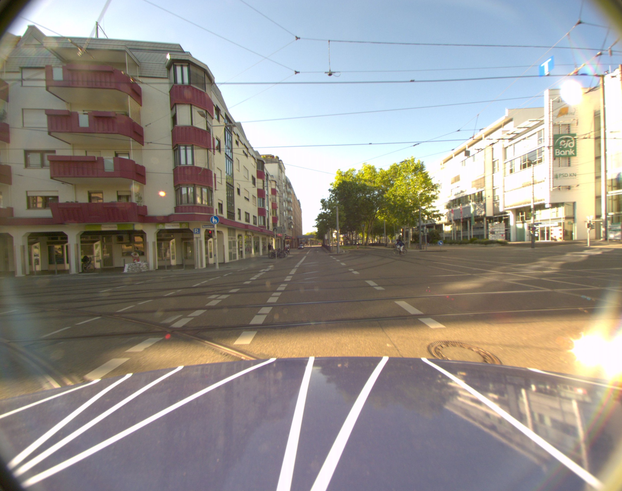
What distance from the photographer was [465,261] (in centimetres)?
1429

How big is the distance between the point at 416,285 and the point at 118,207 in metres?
17.6

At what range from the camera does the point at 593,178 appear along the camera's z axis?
3564 cm

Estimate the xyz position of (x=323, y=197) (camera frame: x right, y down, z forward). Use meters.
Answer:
(1.88, -8.65, 37.62)

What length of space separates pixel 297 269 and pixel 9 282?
1745 cm

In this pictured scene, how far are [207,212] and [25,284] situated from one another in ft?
33.8

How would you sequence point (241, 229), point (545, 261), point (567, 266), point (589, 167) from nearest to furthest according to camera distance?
1. point (567, 266)
2. point (545, 261)
3. point (241, 229)
4. point (589, 167)

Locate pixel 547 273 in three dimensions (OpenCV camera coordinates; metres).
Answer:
(9.80, 1.08, 9.12)

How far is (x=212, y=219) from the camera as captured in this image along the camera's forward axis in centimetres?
1513

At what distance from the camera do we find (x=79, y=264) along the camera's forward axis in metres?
15.2

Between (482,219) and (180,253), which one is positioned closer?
(180,253)

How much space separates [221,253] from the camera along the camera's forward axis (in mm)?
19928

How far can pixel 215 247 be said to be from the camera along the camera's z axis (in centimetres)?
1984

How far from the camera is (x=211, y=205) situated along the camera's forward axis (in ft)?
53.9

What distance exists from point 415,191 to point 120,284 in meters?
36.4

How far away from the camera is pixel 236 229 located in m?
23.2

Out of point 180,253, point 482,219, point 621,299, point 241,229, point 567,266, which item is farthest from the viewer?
point 482,219

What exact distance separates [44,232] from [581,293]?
27.2m

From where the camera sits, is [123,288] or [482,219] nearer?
[123,288]

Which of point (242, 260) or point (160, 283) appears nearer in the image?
point (160, 283)

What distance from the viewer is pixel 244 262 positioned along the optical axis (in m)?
20.7

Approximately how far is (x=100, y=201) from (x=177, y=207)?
5595 mm

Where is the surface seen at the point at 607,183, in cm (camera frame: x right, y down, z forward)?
(4440, -964, 3283)
